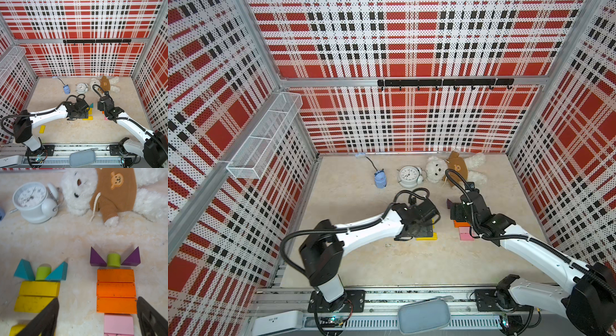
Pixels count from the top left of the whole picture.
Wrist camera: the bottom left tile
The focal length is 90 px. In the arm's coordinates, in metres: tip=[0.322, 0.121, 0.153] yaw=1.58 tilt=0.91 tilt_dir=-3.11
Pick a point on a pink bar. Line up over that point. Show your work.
Pink bar: at (118, 323)
Where the gripper would land: (98, 301)
Gap right in the picture ≈ 0.042 m
Gap up in the picture ≈ -0.037 m
Picture right, in the arm's axes = (cos(yaw), sin(yaw)) = (cos(1.58), sin(1.58)) = (-0.009, 1.000)
Picture up, in the arm's axes = (-sin(yaw), cos(yaw)) = (-1.000, -0.009)
Move = gap right * picture right + gap up * picture up = 0.042 * (-0.009, 1.000) + (-0.037) * (-1.000, -0.009) = (0.037, 0.042) m
New position = tip + move = (0.322, 0.121) + (0.037, 0.042) = (0.359, 0.163) m
Distance to move = sqrt(0.037^2 + 0.042^2) = 0.056 m
Lined up before moving (within 0.02 m)? 0.056 >= 0.02, so no
